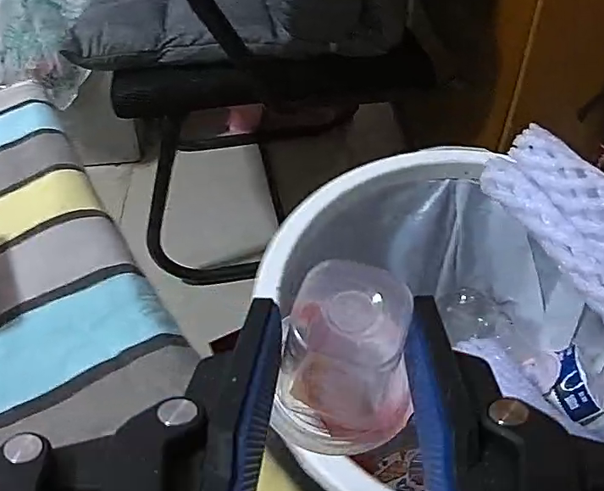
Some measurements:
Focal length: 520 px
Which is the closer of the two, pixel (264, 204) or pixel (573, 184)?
pixel (573, 184)

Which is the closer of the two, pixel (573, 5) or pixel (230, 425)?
pixel (230, 425)

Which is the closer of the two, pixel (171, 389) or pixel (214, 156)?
pixel (171, 389)

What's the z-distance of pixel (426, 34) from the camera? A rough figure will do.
0.64 m

